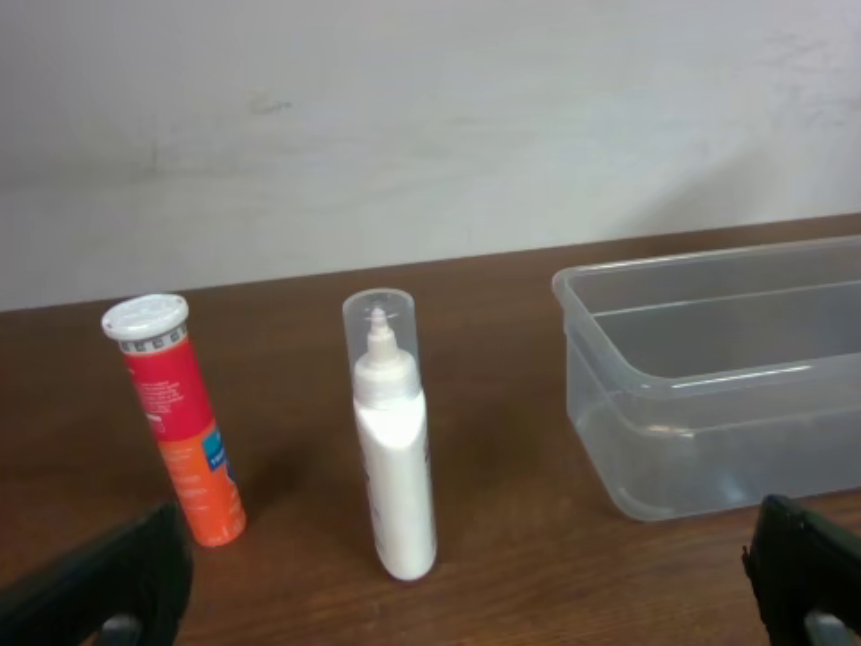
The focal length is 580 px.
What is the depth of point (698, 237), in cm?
67.7
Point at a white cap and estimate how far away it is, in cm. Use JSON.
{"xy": [144, 316], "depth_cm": 25.0}
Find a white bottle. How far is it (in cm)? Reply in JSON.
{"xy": [388, 384], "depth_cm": 23.9}
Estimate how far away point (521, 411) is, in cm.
40.7
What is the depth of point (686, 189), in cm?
66.8
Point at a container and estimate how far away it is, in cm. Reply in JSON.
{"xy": [802, 368], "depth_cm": 26.8}
